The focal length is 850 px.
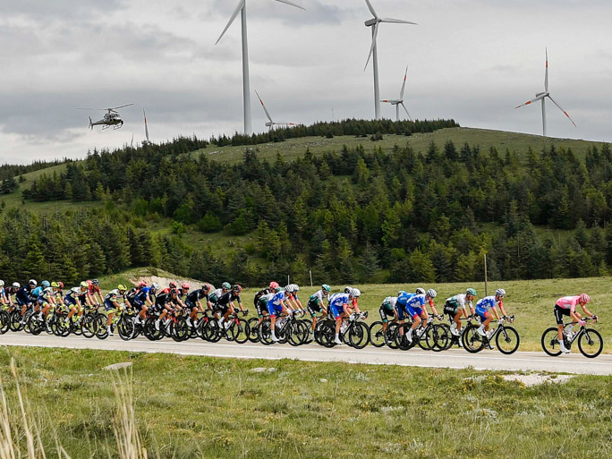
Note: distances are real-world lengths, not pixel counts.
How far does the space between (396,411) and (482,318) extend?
10.9 metres

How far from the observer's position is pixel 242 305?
60906 mm

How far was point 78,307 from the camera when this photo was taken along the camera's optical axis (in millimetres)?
33806

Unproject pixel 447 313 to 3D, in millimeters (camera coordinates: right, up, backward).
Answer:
(4363, -2617, -26581)

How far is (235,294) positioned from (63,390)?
13552mm

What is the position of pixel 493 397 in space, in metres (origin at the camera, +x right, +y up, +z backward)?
(3.70, -3.35, -17.07)

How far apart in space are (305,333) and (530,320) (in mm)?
19037

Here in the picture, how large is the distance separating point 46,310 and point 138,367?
12250 millimetres

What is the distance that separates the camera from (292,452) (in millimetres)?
11797

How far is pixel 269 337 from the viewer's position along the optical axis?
29958 millimetres

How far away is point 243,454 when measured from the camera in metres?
11.2

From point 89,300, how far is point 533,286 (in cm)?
4052

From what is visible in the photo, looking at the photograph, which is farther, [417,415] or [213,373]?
[213,373]

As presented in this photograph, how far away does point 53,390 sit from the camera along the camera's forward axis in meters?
16.3

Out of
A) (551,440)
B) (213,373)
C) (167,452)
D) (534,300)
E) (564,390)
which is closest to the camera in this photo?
(167,452)

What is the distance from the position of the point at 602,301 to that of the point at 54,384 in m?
43.9

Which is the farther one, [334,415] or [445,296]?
[445,296]

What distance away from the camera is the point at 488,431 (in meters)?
13.4

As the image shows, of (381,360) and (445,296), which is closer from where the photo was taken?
(381,360)

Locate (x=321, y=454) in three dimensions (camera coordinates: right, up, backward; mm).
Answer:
(212, -3125, -11704)

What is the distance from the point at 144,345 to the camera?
2983 centimetres

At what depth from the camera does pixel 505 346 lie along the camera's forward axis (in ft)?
84.3

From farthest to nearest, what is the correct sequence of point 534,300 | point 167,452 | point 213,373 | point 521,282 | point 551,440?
point 521,282
point 534,300
point 213,373
point 551,440
point 167,452
